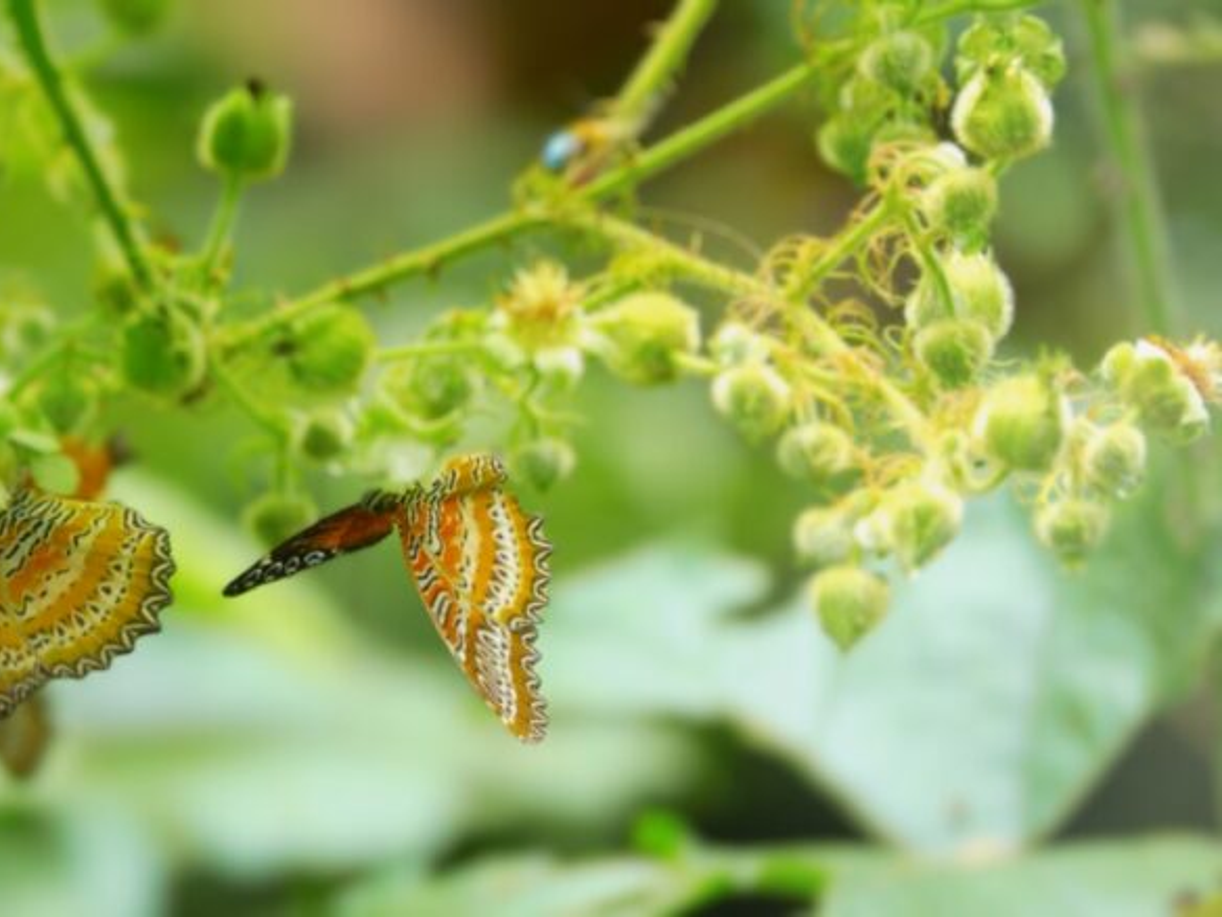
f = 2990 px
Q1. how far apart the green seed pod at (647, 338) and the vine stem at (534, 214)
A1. 32 mm.

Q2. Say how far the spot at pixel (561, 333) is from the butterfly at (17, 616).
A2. 82 mm.

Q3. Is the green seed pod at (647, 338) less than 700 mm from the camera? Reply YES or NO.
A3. YES.

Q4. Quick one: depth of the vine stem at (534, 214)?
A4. 403 mm.

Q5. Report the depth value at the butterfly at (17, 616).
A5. 354 mm.

